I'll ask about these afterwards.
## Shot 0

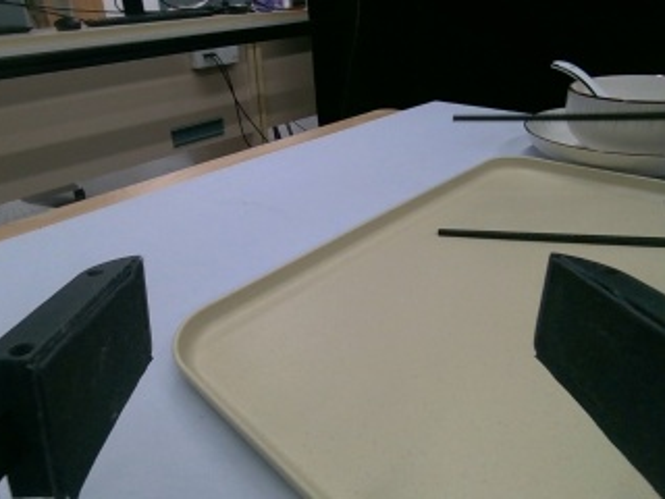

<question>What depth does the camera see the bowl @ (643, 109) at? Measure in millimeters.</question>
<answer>The bowl @ (643, 109) sits about 378 mm away.</answer>
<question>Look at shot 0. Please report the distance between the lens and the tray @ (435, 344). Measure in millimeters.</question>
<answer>Its depth is about 235 mm.</answer>
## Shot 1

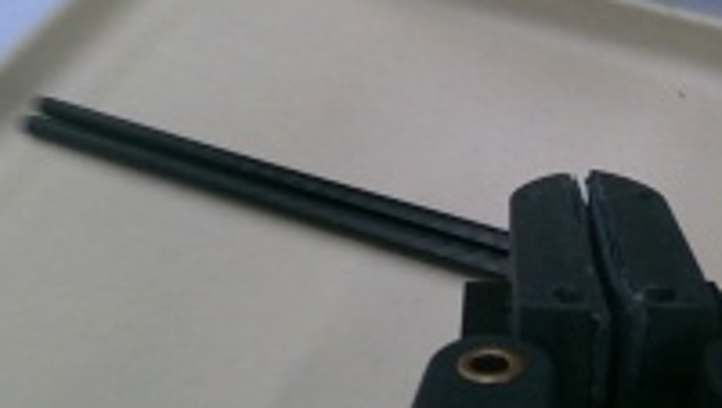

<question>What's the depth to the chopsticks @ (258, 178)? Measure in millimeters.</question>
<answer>Around 169 mm.</answer>
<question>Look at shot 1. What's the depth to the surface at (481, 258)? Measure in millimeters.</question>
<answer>It's roughly 149 mm from the lens.</answer>
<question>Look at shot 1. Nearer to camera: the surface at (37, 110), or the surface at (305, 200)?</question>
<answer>the surface at (305, 200)</answer>
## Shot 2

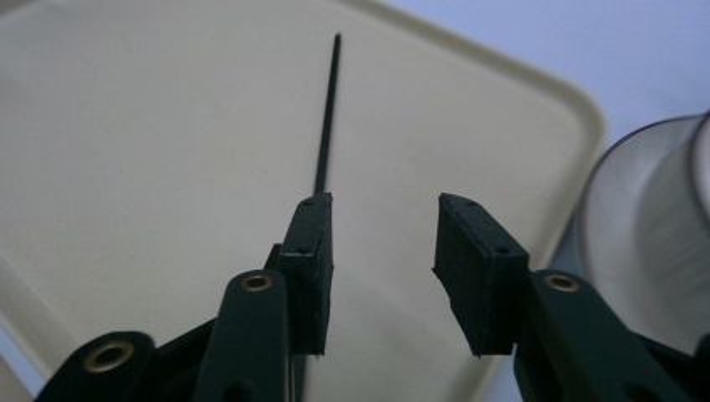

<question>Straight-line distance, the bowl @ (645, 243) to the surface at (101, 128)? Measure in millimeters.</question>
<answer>Roughly 259 mm in a straight line.</answer>
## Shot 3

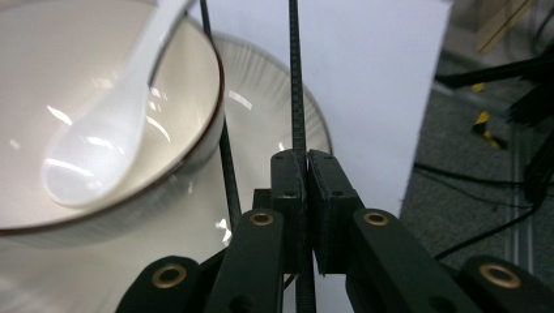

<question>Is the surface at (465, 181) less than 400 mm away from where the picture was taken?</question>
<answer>nope</answer>
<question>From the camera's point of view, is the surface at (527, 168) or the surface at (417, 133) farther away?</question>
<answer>That would be the surface at (527, 168).</answer>
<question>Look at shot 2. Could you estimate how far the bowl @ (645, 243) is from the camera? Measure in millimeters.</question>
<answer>Around 127 mm.</answer>
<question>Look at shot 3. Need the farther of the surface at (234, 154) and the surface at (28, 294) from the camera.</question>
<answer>Farther: the surface at (234, 154)</answer>
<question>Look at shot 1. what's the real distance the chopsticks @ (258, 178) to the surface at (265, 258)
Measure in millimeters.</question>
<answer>My estimate is 19 mm.</answer>
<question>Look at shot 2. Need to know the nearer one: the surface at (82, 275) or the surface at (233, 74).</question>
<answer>Looks like the surface at (82, 275).</answer>
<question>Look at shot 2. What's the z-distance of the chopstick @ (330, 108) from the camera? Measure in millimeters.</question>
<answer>That's 208 mm.</answer>
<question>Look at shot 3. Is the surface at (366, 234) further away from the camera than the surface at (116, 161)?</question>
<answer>nope</answer>
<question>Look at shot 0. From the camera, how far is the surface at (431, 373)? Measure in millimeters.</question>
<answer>I'd estimate 217 mm.</answer>
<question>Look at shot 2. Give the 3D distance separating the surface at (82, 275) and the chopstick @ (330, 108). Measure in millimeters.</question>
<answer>It's about 143 mm.</answer>
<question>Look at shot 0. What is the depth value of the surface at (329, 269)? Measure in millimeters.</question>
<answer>Its depth is about 300 mm.</answer>
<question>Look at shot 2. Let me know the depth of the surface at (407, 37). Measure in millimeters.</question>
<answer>Approximately 244 mm.</answer>
